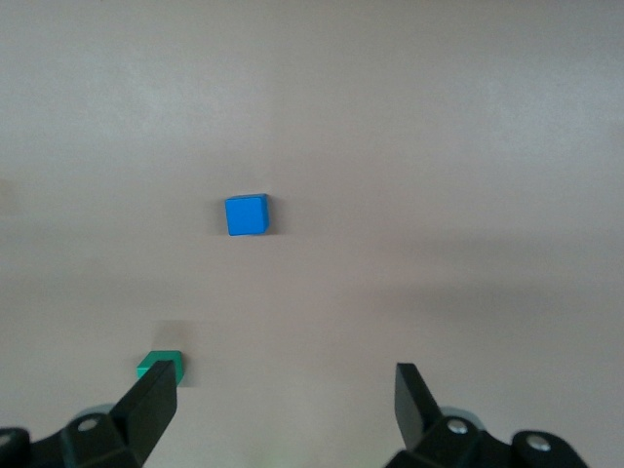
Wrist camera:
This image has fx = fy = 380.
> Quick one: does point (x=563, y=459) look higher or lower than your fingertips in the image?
lower
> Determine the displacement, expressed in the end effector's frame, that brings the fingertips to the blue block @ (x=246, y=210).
7.7 centimetres to the left, then 5.4 centimetres up, then 34.7 centimetres forward
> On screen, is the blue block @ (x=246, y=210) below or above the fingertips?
above
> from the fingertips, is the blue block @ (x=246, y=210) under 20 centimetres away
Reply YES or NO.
NO
